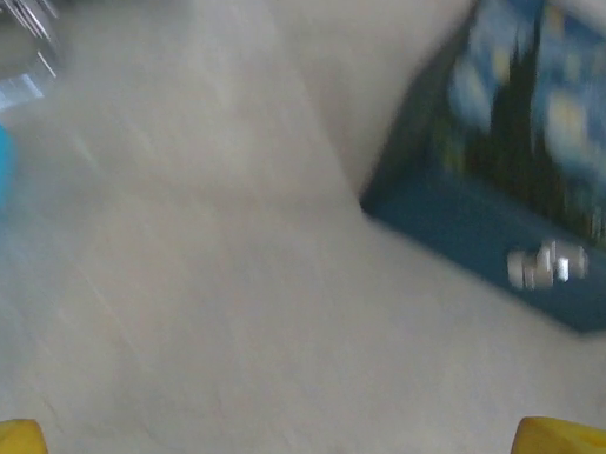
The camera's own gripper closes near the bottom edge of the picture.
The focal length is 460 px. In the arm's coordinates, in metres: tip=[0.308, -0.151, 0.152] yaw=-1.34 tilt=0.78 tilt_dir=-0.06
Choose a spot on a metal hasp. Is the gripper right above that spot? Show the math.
Metal hasp: at (559, 260)
Spot straight below the gripper: (198, 424)
Error right in the picture ≈ 0.154 m
Error up in the picture ≈ 0.071 m
Picture right, in the arm's axes = (cos(yaw), sin(yaw)) = (cos(-1.34), sin(-1.34)) = (0.229, -0.973)
Picture up, in the arm's axes = (-sin(yaw), cos(yaw)) = (0.973, 0.229)
Move = error right × picture right + error up × picture up = 0.154 × (0.229, -0.973) + 0.071 × (0.973, 0.229) = (0.104, -0.134) m
Goal = tip + move = (0.308, -0.151) + (0.104, -0.134) = (0.412, -0.285) m
Length of the move = √(0.104² + (-0.134)²) = 0.170 m
Lined up (within 0.02 m)? 0.170 ≥ 0.02, so no
